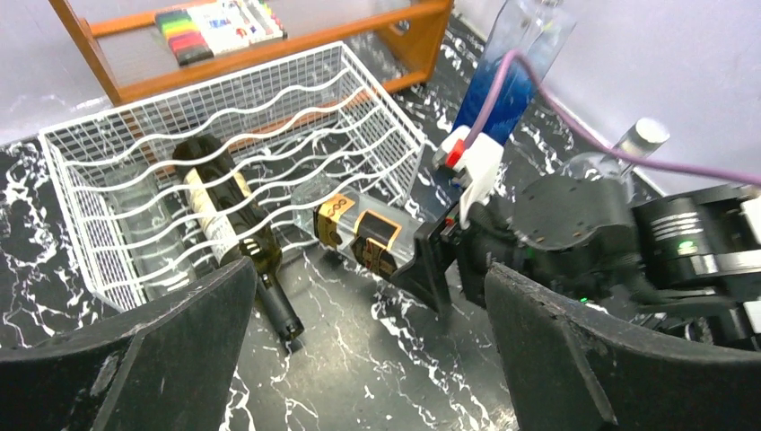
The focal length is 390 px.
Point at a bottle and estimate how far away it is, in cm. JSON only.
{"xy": [210, 199], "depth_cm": 46.5}
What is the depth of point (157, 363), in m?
0.084
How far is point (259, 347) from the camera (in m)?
0.461
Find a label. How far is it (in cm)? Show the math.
Position in the image: (328, 213)
Opposite edges: (323, 242), (339, 193)
Size in pixels = √((339 − 323)² + (242 − 193)²) = 52 px
Physical size ≈ 6.3 cm
Depth = focal length × physical size / size in pixels = 390 × 6.3 / 52 = 47.2 cm
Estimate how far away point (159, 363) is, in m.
0.084
